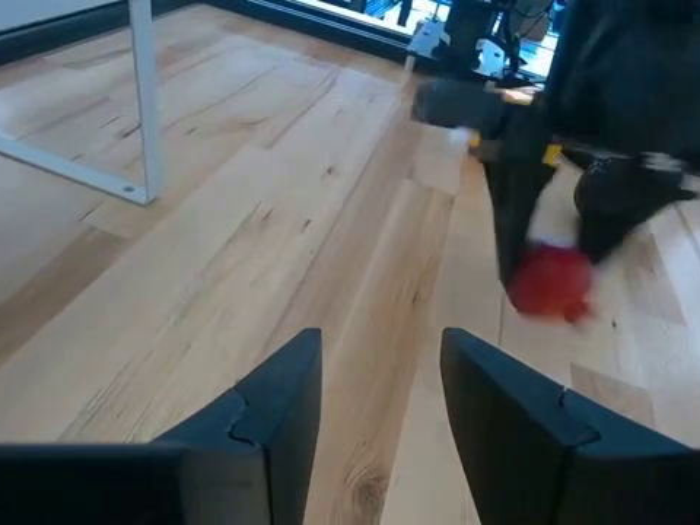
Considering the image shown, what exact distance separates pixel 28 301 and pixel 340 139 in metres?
0.281

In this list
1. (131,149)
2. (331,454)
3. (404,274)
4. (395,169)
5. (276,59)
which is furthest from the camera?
(276,59)

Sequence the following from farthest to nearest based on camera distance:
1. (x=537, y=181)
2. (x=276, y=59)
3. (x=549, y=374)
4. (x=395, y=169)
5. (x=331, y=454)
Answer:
(x=276, y=59), (x=395, y=169), (x=549, y=374), (x=537, y=181), (x=331, y=454)

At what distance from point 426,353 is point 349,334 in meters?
0.044

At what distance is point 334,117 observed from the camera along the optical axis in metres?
0.461

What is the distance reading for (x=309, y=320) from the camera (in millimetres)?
258

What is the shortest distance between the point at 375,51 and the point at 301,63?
131 millimetres

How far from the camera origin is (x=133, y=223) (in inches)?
11.28

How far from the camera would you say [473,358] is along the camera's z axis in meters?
0.088

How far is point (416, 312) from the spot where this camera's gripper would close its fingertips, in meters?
0.174

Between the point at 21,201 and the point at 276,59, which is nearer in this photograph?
the point at 21,201

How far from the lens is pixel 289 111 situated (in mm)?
448

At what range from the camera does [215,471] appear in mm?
40

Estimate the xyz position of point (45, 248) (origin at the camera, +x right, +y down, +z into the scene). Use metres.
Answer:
(-0.168, -0.008, 0.257)

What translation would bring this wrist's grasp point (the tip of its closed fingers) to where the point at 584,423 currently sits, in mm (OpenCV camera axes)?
(22, 2, -46)

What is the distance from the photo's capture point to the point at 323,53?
0.595 metres

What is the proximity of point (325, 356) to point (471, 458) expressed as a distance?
160 millimetres

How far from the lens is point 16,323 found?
8.60 inches

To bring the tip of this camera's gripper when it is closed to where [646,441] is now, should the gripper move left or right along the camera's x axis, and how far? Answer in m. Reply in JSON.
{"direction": "right", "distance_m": 0.028}

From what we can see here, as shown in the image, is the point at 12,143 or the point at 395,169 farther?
the point at 395,169

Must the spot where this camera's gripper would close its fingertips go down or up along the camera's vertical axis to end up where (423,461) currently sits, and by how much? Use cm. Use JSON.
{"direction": "down", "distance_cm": 6.9}

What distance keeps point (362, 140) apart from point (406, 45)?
0.270 m

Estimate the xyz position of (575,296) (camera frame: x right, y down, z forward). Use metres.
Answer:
(0.119, 0.018, 0.249)

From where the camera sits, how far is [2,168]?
0.299 metres

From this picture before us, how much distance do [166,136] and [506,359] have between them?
0.352 m

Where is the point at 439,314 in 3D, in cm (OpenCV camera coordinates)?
(5.4, 3.1, 28.4)

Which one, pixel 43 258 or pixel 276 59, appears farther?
pixel 276 59
